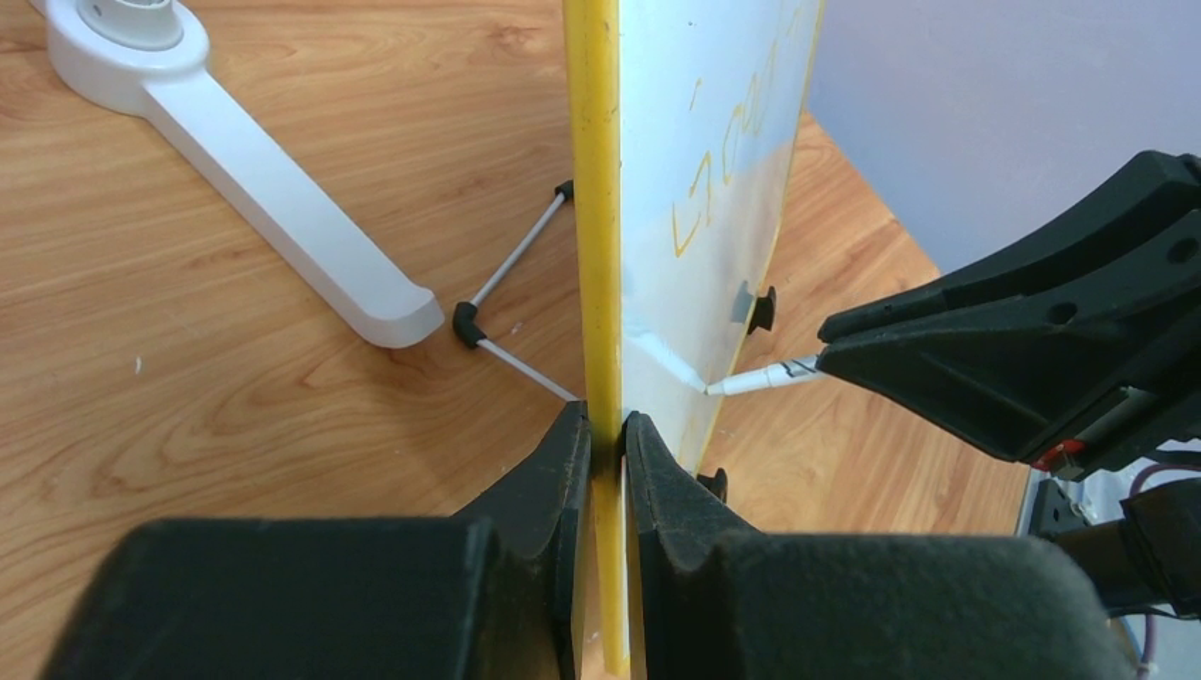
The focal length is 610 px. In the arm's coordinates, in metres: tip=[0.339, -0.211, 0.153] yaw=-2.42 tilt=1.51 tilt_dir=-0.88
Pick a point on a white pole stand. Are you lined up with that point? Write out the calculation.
White pole stand: pixel (126, 43)
Going straight down, the gripper lands at: (608, 422)
Gap right in the image ≈ -0.183 m
Gap up in the image ≈ 0.178 m
Image right, in the arm's axes = (cos(yaw), sin(yaw)) = (cos(-2.42), sin(-2.42)) = (-0.751, -0.661)
Image up, in the arm's axes = (-sin(yaw), cos(yaw)) = (0.661, -0.751)
Move = gap right · image right + gap up · image up = -0.183 · (-0.751, -0.661) + 0.178 · (0.661, -0.751) = (0.255, -0.013) m
New position = tip + move = (0.339, -0.211) + (0.255, -0.013) = (0.594, -0.224) m
Length of the move = √(0.255² + (-0.013)²) = 0.255 m
Lined up (within 0.02 m)? 0.255 ≥ 0.02, so no
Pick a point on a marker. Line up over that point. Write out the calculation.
Marker: pixel (793, 371)
Going straight down, the gripper lands at: (608, 422)
Gap right in the image ≈ 0.099 m
Gap up in the image ≈ 0.065 m
Image right, in the arm's axes = (cos(yaw), sin(yaw)) = (cos(-2.42), sin(-2.42)) = (-0.751, -0.661)
Image up, in the arm's axes = (-sin(yaw), cos(yaw)) = (0.661, -0.751)
Move = gap right · image right + gap up · image up = 0.099 · (-0.751, -0.661) + 0.065 · (0.661, -0.751) = (-0.031, -0.114) m
New position = tip + move = (0.339, -0.211) + (-0.031, -0.114) = (0.308, -0.325) m
Length of the move = √((-0.031)² + (-0.114)²) = 0.118 m
Lined up before the move (within 0.02 m)? 0.118 ≥ 0.02, so no
